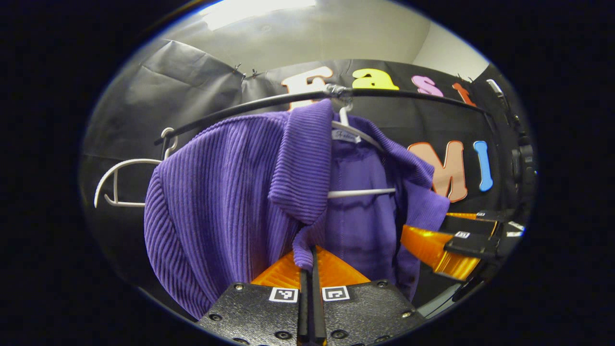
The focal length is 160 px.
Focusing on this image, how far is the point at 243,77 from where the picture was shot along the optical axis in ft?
2.362

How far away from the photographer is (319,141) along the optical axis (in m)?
0.127

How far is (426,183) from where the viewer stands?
0.568ft

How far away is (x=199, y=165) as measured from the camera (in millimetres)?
99

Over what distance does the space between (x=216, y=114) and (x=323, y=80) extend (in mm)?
600

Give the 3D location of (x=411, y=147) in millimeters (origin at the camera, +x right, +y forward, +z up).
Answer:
(369, 446, 108)

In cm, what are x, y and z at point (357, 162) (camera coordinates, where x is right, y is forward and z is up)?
(7.7, 22.7, 2.2)

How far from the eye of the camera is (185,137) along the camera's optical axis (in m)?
0.373

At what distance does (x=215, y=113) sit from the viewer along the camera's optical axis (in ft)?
0.701

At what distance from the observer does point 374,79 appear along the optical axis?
0.558m

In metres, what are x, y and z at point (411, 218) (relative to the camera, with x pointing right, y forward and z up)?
(0.163, 0.192, -0.079)

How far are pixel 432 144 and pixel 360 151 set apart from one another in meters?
0.461

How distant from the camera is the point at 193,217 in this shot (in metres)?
0.092

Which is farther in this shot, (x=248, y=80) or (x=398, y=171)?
(x=248, y=80)

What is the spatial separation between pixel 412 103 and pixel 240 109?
689 mm

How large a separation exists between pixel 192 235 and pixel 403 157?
264 mm

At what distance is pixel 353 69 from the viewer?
23.68 inches

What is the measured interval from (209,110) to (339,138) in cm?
56.3

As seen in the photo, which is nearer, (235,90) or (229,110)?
(229,110)

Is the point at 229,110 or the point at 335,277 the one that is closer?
the point at 335,277

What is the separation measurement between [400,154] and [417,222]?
4.77 inches

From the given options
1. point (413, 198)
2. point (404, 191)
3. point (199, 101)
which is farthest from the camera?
point (199, 101)

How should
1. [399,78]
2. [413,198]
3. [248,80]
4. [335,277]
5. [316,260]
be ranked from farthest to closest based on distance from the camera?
[248,80] → [399,78] → [413,198] → [316,260] → [335,277]
